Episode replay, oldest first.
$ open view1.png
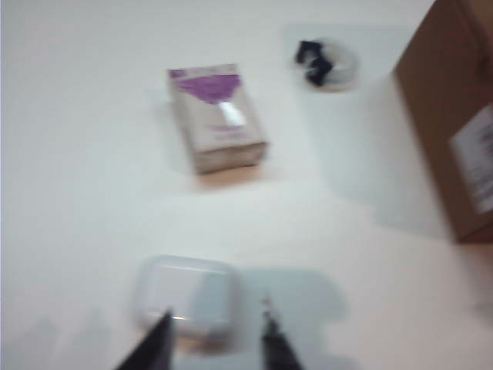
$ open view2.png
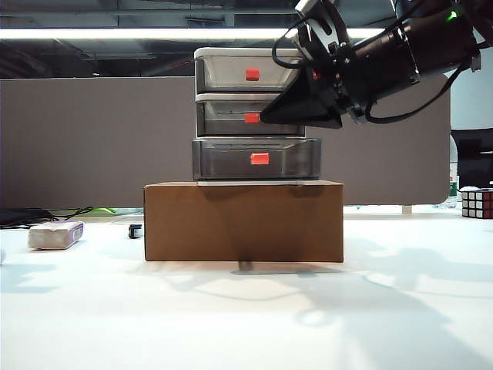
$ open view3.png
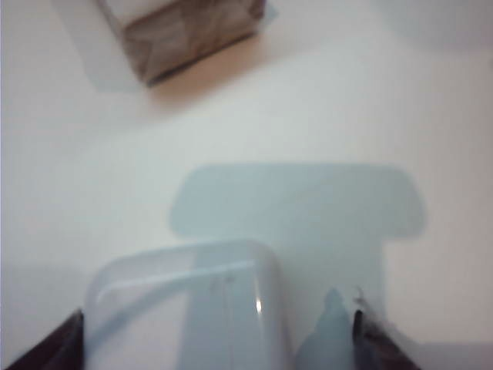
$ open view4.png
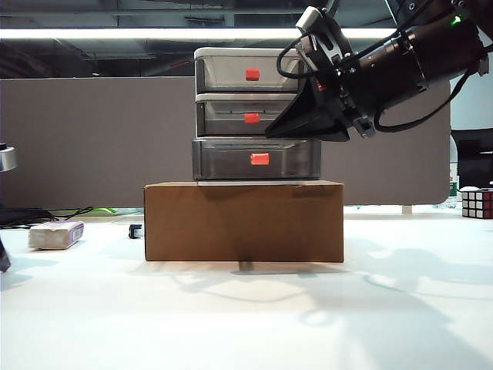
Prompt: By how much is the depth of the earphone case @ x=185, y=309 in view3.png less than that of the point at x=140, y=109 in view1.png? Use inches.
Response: 7.0 in

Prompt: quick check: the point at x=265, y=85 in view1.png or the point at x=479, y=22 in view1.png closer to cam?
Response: the point at x=479, y=22 in view1.png

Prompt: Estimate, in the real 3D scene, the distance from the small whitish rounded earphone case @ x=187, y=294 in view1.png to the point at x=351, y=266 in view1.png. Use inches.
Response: 4.3 in

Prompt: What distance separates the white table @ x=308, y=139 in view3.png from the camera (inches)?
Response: 4.8 in

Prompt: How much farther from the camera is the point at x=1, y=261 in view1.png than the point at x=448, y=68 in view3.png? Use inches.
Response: 3.1 in

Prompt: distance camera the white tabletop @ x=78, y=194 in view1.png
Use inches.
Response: 9.1 in

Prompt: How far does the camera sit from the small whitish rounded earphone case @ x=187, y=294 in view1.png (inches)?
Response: 7.6 in

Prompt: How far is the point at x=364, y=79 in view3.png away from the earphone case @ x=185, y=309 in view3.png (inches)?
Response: 3.9 in

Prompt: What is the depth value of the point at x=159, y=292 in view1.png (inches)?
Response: 7.6 in

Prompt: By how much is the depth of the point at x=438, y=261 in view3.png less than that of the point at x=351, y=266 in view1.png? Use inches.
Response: 4.8 in

